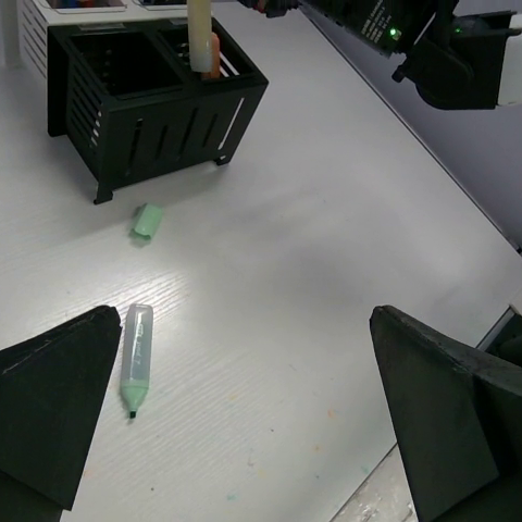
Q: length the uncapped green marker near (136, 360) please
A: 10.4 cm
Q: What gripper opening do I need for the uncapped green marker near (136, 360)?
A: 2.5 cm
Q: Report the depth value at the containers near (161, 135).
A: 41.5 cm
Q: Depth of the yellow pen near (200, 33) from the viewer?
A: 40.4 cm
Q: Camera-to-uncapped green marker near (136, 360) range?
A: 38.1 cm
